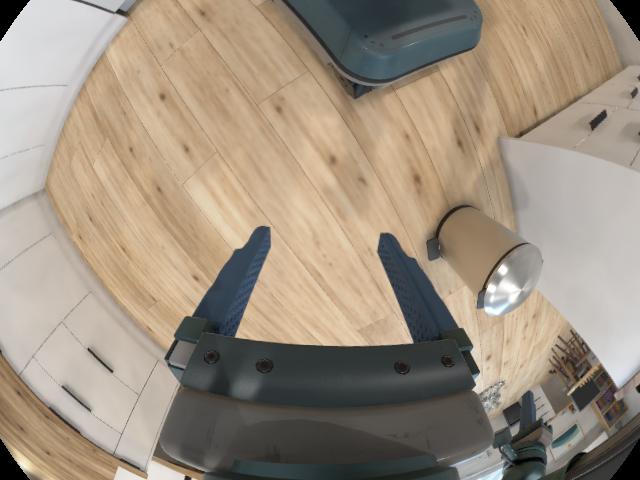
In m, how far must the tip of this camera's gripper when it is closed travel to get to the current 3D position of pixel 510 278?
0.577

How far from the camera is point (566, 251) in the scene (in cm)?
47.2

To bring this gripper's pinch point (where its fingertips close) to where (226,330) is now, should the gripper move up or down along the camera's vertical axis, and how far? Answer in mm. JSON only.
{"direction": "down", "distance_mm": 37}

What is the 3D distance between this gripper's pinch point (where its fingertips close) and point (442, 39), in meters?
0.561

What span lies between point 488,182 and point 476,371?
93.5 cm

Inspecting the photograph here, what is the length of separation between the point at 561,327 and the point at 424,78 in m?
2.646

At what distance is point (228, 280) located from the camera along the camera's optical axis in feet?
0.328

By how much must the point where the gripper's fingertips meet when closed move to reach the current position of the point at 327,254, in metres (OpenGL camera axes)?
(0.024, -0.054, -0.675)

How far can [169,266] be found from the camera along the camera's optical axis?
0.878 meters

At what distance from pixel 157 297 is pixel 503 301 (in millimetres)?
1470

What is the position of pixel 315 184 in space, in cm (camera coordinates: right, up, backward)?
(-1.5, 18.3, -73.1)

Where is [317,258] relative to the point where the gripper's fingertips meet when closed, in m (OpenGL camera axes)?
(-0.013, -0.070, -0.682)

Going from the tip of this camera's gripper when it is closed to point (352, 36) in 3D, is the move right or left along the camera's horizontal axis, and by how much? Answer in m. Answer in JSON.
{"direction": "right", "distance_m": 0.064}

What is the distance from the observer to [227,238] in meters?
0.816

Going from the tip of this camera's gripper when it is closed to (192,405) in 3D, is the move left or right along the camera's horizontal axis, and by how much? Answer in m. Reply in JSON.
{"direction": "left", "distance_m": 0.033}

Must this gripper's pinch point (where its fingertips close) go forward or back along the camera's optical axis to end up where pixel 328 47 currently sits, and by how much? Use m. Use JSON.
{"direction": "forward", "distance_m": 0.224}

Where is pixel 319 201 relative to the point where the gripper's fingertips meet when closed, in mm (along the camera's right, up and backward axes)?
(-5, 129, -588)

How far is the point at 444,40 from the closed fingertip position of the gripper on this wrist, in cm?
57.1

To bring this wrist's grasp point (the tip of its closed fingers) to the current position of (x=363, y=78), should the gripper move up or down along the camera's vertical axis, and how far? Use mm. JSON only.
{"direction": "up", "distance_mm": 381}

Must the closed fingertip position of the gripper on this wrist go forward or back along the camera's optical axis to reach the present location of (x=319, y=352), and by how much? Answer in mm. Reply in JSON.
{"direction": "back", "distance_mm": 111}
